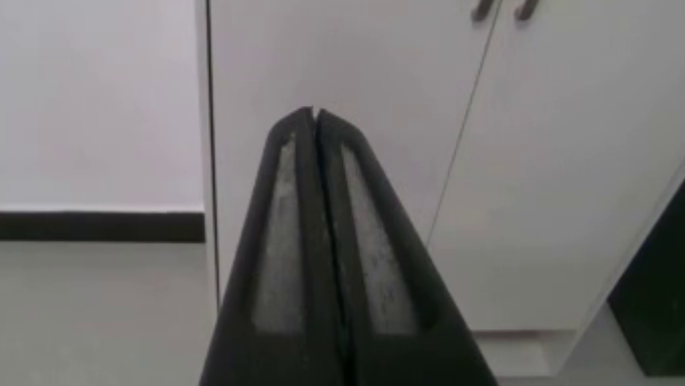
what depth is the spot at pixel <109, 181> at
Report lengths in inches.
40.8 inches
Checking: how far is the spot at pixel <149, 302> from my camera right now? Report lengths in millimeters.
1053 millimeters
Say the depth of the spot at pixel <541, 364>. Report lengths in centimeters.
106.3 centimeters
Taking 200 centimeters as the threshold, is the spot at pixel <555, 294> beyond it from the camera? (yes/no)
no
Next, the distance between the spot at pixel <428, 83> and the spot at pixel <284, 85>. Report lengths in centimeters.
13.3 centimeters
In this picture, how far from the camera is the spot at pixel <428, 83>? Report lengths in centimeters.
61.0 centimeters
